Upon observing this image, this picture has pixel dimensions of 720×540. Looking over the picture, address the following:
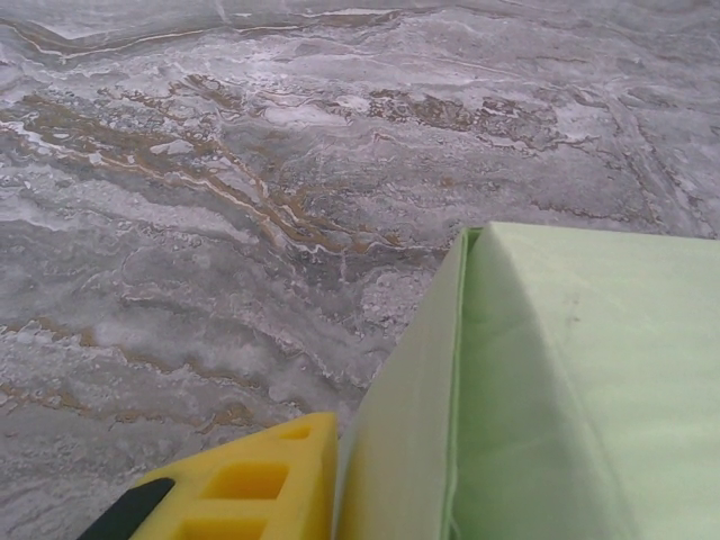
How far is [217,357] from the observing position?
0.141 metres

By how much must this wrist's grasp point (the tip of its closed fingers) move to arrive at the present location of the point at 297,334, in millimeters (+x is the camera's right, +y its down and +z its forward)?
(-25, -13, 58)

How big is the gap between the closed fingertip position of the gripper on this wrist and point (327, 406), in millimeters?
50

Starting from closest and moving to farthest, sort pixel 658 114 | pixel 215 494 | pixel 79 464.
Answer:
pixel 215 494, pixel 79 464, pixel 658 114

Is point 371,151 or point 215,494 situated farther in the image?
point 371,151

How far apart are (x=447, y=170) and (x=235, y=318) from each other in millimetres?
126

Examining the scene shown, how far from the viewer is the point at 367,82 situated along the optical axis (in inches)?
9.46

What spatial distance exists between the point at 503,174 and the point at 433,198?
0.155 ft

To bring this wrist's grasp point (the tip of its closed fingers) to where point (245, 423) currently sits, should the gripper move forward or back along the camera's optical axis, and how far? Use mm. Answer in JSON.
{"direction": "forward", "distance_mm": 39}

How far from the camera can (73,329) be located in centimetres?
13.5

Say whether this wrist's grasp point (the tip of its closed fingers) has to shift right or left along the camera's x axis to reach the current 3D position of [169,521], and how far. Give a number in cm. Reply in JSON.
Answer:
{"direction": "left", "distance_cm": 2.6}

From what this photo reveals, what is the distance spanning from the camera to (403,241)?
0.185 metres

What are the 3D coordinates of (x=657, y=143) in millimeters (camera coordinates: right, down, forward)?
(187, -81, 279)

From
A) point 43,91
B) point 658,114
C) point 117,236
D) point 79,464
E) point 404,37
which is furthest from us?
point 658,114

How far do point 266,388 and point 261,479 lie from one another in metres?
0.069

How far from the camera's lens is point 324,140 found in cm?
20.8

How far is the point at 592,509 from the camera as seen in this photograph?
37 mm

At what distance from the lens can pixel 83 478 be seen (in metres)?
0.115

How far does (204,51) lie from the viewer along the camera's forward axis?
0.222m

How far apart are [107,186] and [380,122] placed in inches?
5.06

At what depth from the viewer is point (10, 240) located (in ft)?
0.476

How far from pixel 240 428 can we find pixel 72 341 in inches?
2.26

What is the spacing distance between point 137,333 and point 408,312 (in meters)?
0.093

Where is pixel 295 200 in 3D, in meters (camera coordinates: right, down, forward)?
(-0.029, -0.029, 0.183)

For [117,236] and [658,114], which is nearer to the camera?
[117,236]

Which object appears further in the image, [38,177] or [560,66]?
[560,66]

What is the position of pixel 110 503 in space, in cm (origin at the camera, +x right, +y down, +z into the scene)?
(-6.6, 6.0, 11.3)
